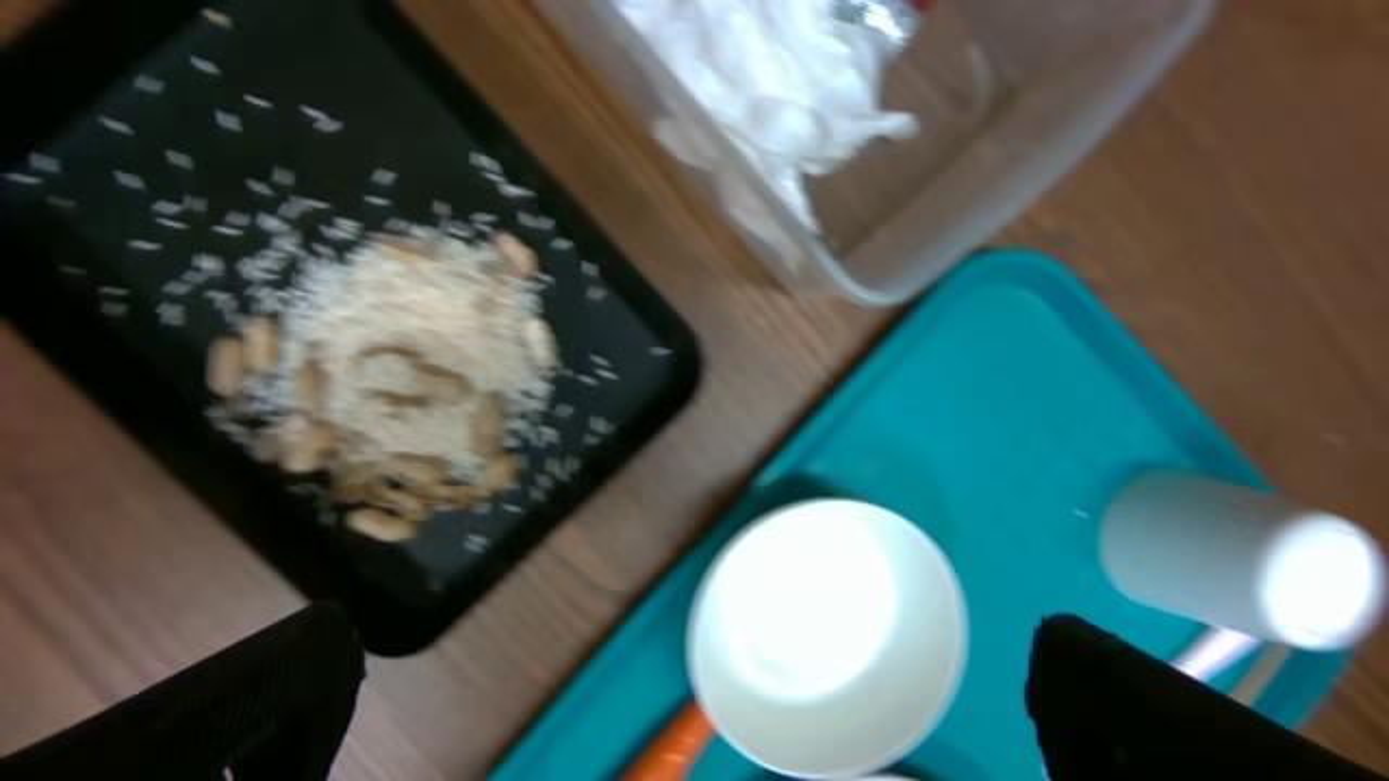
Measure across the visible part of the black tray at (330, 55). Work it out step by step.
True size ≈ 19.3 cm
Edges: (132, 430), (480, 100)
Size in pixels = √((480 - 132)² + (430 - 100)²) = 480 px
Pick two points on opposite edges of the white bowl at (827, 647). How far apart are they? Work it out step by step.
True size ≈ 12.1 cm
Edges: (689, 638), (966, 638)
Size in pixels = 966 - 689 = 277 px
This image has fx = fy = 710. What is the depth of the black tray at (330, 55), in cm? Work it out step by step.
Distance from the camera = focal length · true size / size in pixels = 710 · 19.3 / 480 = 28.5 cm
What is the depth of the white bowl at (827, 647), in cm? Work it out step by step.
Distance from the camera = focal length · true size / size in pixels = 710 · 12.1 / 277 = 31.0 cm
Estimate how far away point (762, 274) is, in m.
0.337
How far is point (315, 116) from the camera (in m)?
0.303
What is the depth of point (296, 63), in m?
0.301
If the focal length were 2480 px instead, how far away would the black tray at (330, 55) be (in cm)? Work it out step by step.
Distance from the camera = focal length · true size / size in pixels = 2480 · 19.3 / 480 = 99.7 cm
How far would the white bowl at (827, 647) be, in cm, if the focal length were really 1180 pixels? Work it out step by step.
Distance from the camera = focal length · true size / size in pixels = 1180 · 12.1 / 277 = 51.5 cm
